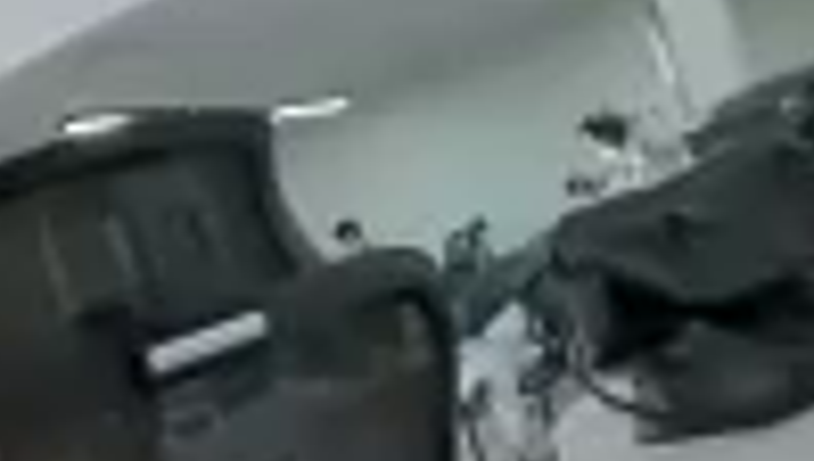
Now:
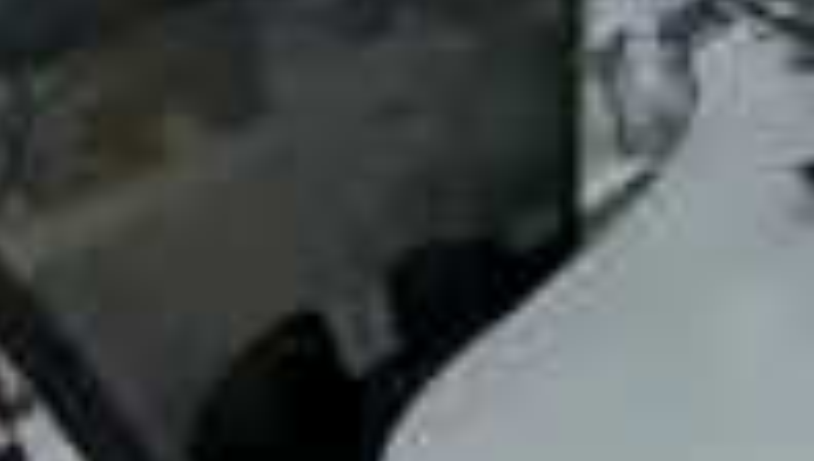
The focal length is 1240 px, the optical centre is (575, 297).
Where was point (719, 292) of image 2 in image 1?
out of view
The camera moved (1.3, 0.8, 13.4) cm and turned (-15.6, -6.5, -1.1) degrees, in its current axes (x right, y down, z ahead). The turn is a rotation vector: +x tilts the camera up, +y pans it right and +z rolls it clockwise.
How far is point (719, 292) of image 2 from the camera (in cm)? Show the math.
Match in image 1: out of view, so can't triangulate
Estimated depth: about 58.1 cm
